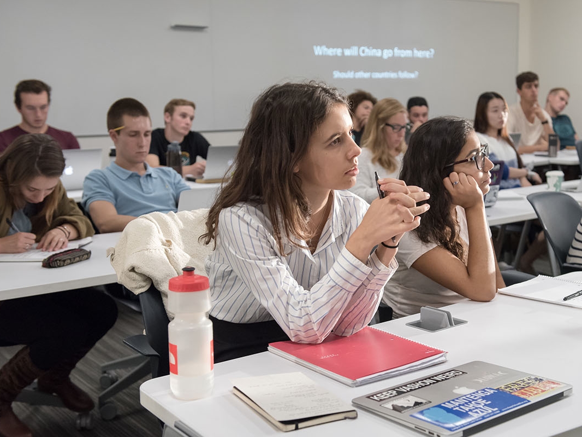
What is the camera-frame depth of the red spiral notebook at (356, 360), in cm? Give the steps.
Opposite edges: (267, 347), (445, 360)
Real size parallel to the image plane ≈ 37.1 cm
Size in the image = √((445 - 267)² + (360 - 347)²) = 178 px
Focal length ≈ 680 px
Distance = focal length · real size / size in the image = 680 · 37.1 / 178 = 141.7 cm
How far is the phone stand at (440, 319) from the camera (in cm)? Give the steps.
Opposite edges: (407, 324), (467, 321)
Real size parallel to the image plane ≈ 14.8 cm
Size in the image = √((467 - 407)² + (324 - 321)²) = 60 px
Distance = focal length · real size / size in the image = 680 · 14.8 / 60 = 167.7 cm
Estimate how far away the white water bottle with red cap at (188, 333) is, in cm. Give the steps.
Opposite edges: (188, 266), (193, 400)
Real size parallel to the image plane ≈ 23.5 cm
Size in the image = √((193 - 188)² + (400 - 266)²) = 134 px
Distance = focal length · real size / size in the image = 680 · 23.5 / 134 = 119.3 cm
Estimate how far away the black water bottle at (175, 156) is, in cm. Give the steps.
Opposite edges: (177, 142), (177, 173)
Real size parallel to the image plane ≈ 21.0 cm
Size in the image = 173 - 142 = 31 px
Distance = focal length · real size / size in the image = 680 · 21.0 / 31 = 460.6 cm
